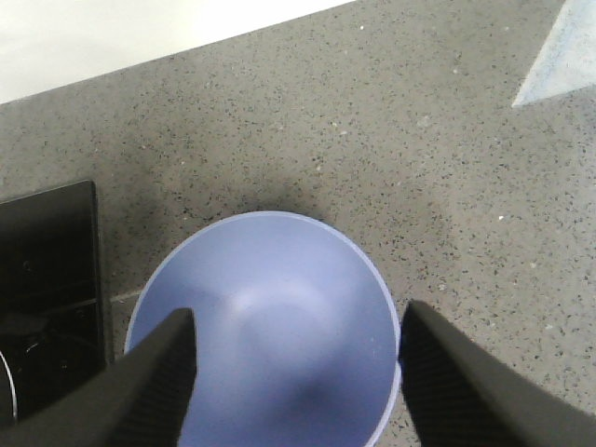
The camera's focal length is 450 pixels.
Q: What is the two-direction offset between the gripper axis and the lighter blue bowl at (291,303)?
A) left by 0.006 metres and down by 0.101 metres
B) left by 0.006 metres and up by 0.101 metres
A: A
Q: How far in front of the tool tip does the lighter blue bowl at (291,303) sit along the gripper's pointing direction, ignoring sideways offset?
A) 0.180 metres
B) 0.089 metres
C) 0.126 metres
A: A
